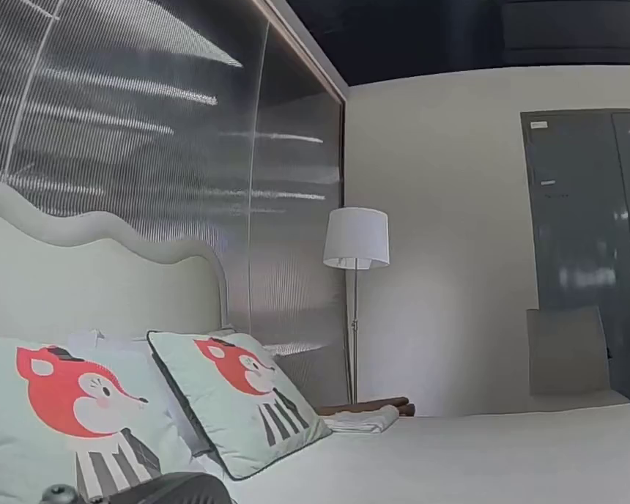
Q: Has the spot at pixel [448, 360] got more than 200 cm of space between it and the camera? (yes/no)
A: Yes
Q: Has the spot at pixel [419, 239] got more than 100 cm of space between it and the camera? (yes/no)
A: Yes
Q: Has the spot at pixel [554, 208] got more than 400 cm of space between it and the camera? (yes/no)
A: No
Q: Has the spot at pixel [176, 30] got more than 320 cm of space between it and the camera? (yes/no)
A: No
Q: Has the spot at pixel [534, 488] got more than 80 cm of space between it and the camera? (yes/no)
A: No
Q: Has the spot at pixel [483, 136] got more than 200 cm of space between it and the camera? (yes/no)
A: Yes
